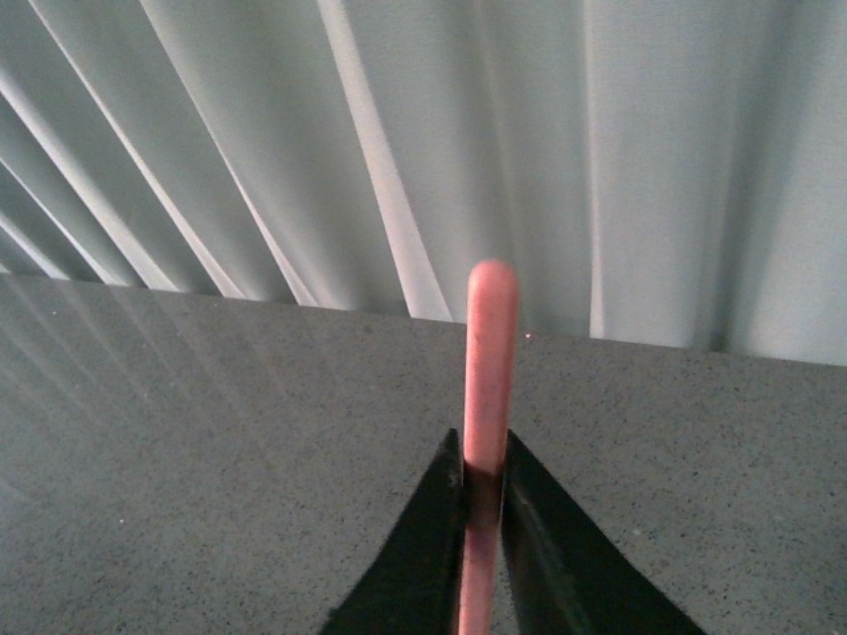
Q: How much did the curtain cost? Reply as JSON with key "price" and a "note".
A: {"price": null, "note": "The price can't be told from the photo."}
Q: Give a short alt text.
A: Pink stick before a pale curtain
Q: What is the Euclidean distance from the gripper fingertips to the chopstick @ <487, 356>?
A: 26 mm.
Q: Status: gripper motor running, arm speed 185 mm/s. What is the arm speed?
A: The arm speed is 185 mm/s.
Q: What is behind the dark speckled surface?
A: A pale, pleated curtain hangs behind it.
